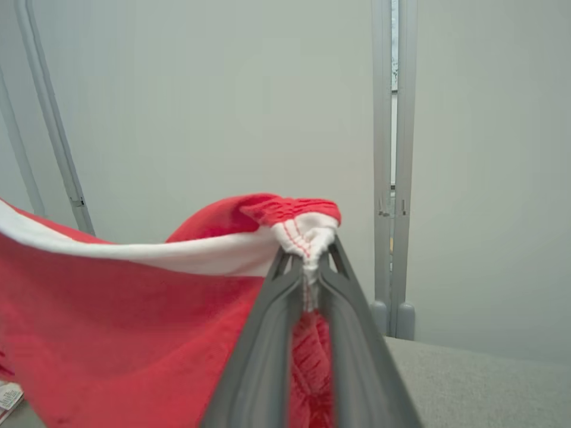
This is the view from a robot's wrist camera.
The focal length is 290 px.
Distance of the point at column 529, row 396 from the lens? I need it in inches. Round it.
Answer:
approximately 12 in
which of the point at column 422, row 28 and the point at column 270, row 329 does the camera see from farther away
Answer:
the point at column 422, row 28
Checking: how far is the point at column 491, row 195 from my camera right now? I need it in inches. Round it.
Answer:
approximately 22 in
